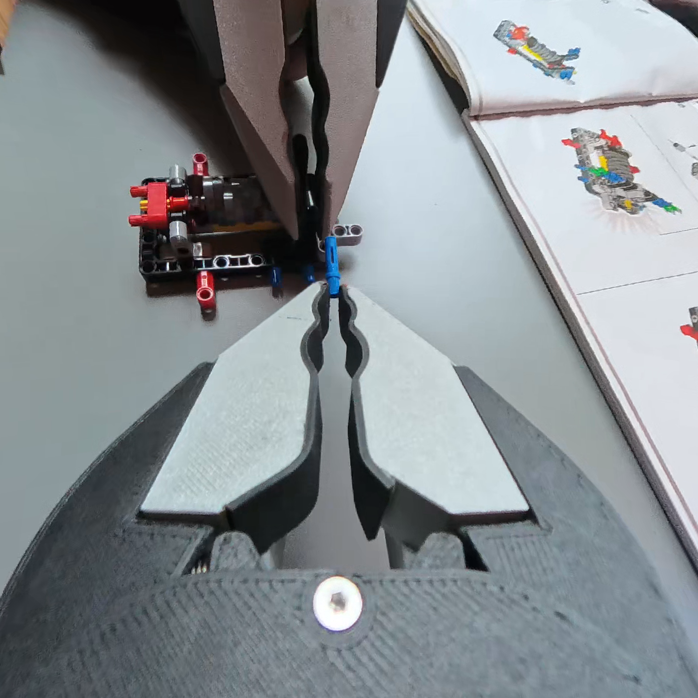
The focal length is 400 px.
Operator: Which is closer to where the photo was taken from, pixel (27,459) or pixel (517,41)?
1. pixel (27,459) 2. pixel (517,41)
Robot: 1
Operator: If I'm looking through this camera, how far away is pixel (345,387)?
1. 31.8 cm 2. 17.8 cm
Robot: 2
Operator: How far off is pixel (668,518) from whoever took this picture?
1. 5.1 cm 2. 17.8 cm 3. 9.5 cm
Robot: 2
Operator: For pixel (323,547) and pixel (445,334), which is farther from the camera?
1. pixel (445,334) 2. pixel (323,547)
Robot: 1
